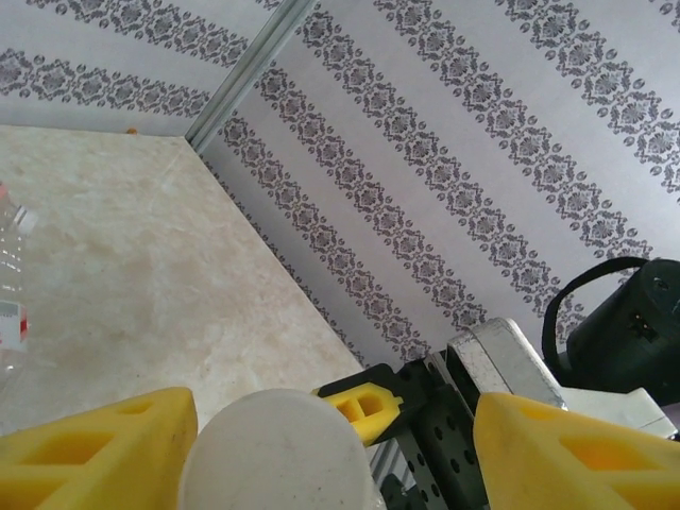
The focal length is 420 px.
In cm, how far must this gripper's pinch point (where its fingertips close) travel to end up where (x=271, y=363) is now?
57.0

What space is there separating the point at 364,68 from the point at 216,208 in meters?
0.378

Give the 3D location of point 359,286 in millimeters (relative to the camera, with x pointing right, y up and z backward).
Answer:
(55, -57, -859)

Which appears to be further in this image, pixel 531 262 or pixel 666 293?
pixel 531 262

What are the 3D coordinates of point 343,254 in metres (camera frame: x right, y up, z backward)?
(0.022, 0.008, -0.858)

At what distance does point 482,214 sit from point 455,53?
0.274 metres

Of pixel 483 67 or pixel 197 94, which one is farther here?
pixel 197 94

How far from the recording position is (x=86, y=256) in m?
0.527

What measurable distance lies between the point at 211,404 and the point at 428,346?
0.459 metres

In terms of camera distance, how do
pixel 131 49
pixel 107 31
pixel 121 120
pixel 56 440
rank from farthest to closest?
pixel 121 120 > pixel 131 49 > pixel 107 31 > pixel 56 440

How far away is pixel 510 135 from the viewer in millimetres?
690

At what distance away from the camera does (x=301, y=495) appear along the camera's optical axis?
6.6 centimetres

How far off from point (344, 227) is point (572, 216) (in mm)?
404

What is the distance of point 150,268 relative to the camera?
59.1 centimetres

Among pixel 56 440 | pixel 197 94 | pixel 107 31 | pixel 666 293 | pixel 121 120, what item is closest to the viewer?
pixel 56 440

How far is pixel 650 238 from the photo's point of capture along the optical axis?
0.647m

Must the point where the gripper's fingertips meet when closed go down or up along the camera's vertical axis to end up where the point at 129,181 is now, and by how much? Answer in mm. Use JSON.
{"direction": "up", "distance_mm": 159}

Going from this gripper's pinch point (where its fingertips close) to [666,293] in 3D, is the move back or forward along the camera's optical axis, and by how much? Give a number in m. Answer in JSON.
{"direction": "forward", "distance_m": 0.090}

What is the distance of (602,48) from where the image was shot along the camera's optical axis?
61.6 cm

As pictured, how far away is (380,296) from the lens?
84.6 centimetres

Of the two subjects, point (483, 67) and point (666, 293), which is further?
point (483, 67)

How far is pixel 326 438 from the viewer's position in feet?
0.237

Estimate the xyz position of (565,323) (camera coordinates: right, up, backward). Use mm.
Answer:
(390, -109, -694)

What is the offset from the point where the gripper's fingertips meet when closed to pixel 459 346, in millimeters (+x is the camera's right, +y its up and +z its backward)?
(45, 2, -57)

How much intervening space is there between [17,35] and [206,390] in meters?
0.492

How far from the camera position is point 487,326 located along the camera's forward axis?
15.3cm

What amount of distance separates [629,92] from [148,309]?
0.755 meters
